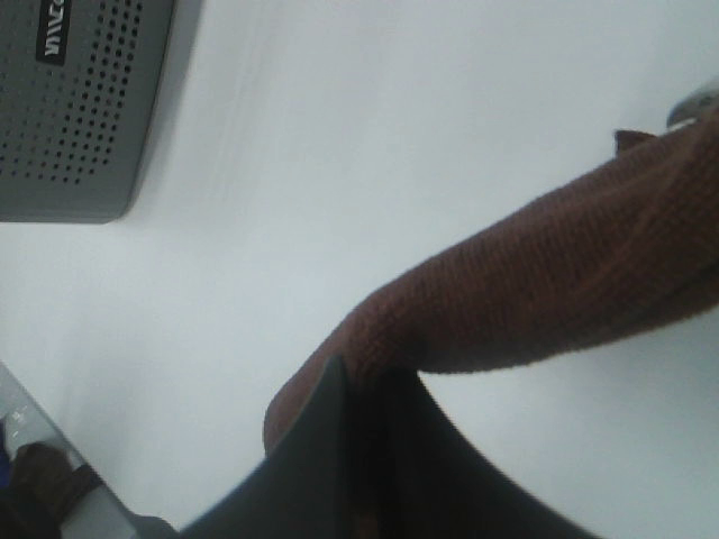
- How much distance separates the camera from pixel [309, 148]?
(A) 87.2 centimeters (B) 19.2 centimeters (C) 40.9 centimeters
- C
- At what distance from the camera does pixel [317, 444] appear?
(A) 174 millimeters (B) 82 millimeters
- B
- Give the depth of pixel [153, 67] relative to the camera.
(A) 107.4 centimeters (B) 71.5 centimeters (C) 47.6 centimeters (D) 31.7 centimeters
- C
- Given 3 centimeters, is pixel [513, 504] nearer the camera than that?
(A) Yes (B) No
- B
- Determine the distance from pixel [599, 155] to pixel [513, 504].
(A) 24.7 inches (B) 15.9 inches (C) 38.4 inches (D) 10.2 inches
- D
